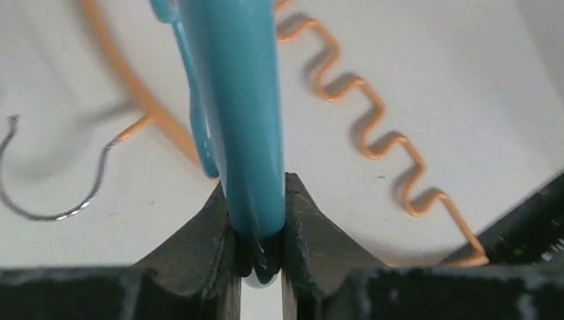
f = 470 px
Q: In terms of depth, which comes first from the camera: point x=243, y=232 or point x=292, y=48? Tell me briefly.
A: I'd say point x=243, y=232.
Q: In terms of depth, which comes first from the camera: point x=407, y=81 or point x=116, y=2? Tell me briefly.
A: I'd say point x=116, y=2.
Q: In terms of depth, which comes first from the camera: point x=456, y=304 or point x=185, y=178? Tell me briefly.
A: I'd say point x=456, y=304.
Q: Report the depth value at point x=194, y=260. Tell me briefly.
A: It's about 8.2 centimetres away.
Q: Can you estimate how far point x=185, y=178 is from point x=194, y=260? Tell me briefly.
A: Close to 18.6 centimetres.
